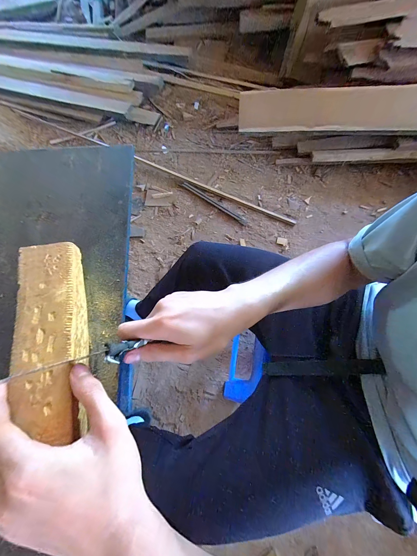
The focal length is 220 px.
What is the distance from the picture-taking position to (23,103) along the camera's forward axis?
4.620ft

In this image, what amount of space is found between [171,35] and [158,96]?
669 mm

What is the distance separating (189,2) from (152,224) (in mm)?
1469

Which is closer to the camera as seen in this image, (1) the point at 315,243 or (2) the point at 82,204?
(2) the point at 82,204

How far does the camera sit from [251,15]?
4.350ft

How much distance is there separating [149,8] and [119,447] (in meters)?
2.556

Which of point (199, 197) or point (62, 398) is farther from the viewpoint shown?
point (199, 197)

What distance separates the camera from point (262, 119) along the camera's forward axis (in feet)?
3.665

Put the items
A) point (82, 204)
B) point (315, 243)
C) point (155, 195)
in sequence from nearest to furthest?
point (82, 204) < point (315, 243) < point (155, 195)

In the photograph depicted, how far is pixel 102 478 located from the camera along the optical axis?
6.16 inches

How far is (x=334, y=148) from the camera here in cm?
116.0

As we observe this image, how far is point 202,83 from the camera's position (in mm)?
1498

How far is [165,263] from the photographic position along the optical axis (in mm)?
1083

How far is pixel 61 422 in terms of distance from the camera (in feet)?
0.598

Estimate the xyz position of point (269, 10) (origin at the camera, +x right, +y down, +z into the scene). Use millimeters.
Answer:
(343, -1498, 1212)

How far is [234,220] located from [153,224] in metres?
0.439

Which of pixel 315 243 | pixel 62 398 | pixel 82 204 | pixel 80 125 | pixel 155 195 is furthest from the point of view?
pixel 80 125

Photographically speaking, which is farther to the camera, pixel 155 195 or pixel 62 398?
pixel 155 195

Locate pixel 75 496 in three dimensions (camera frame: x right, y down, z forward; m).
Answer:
(-0.090, 0.147, 0.146)

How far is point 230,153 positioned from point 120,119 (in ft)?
2.408

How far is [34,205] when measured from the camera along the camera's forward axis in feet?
0.995

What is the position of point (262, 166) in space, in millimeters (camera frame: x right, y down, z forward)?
(321, -668, 1295)

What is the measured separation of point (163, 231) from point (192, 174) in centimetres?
41.3
